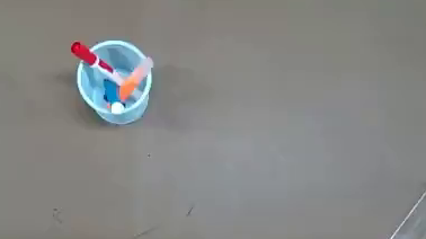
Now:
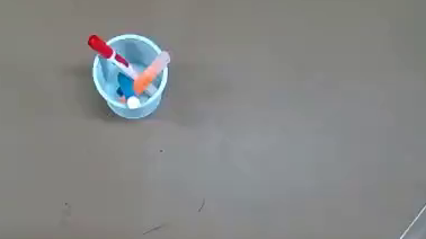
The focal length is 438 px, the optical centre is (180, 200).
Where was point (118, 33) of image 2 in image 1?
[102, 39]
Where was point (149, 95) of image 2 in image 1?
[134, 100]
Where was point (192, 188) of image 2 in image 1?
[180, 192]
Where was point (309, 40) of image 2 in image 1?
[295, 42]
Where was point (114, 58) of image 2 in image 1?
[98, 64]
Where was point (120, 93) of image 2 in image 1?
[106, 98]
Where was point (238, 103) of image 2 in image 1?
[225, 106]
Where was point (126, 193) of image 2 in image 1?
[115, 198]
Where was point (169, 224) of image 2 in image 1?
[158, 229]
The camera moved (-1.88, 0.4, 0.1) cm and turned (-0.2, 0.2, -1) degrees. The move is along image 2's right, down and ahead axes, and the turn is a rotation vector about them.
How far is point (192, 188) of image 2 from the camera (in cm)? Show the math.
Match in image 1: (180, 192)
Lens distortion: small
With the camera's turn undone = (180, 192) rotated by (0.2, -0.2, 1) degrees = (179, 190)
Parallax in x = 179 - 192 = -13 px
Pixels from centre = 179 - 180 = -1 px
Depth = (focal length * move right - pixels from centre * move ahead) / parallax = (438 * (-1.88) - (-1) * 0.1) / (-13) = (-823.44 - (-0.1)) / (-13) = -823.34 / (-13) = 63.3 cm
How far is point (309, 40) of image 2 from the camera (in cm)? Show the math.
Match in image 1: (295, 42)
Lens distortion: small
With the camera's turn undone = (295, 42) rotated by (0.2, -0.2, 1) degrees = (296, 42)
Parallax in x = 296 - 309 = -13 px
Pixels from centre = 296 - 180 = 116 px
Depth = (focal length * move right - pixels from centre * move ahead) / parallax = (438 * (-1.88) - 116 * 0.1) / (-13) = (-823.44 - 11.6) / (-13) = -835.04 / (-13) = 64.2 cm
